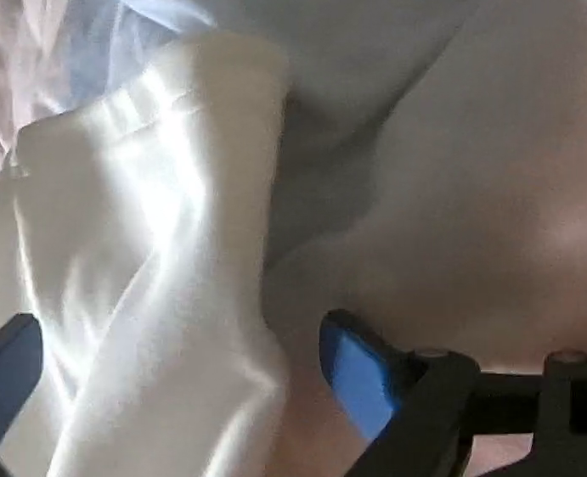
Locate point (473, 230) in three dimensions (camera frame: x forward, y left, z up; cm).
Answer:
(15.8, -4.7, 0.2)

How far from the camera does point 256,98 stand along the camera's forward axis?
0.149 meters

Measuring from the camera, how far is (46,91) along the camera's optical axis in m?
0.331

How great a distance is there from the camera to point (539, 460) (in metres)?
0.067

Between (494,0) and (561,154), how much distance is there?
0.147 ft

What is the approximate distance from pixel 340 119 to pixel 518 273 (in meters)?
0.070

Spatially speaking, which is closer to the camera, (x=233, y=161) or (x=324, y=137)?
(x=233, y=161)

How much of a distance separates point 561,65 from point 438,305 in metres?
0.069

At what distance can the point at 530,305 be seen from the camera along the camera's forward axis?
148mm

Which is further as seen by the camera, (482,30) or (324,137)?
(324,137)

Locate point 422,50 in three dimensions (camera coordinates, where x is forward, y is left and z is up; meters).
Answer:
(0.169, -0.038, 0.052)

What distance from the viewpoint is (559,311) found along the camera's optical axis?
143 millimetres

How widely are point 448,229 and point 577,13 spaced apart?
6.5 centimetres

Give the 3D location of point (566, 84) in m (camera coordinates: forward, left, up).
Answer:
(0.140, -0.068, 0.036)

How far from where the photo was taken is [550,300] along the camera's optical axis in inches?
5.69

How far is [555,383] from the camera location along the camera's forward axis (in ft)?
0.305

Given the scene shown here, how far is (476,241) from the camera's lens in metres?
0.157

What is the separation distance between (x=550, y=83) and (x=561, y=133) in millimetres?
13

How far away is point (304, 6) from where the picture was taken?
0.194 m

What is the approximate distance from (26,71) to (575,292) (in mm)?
331
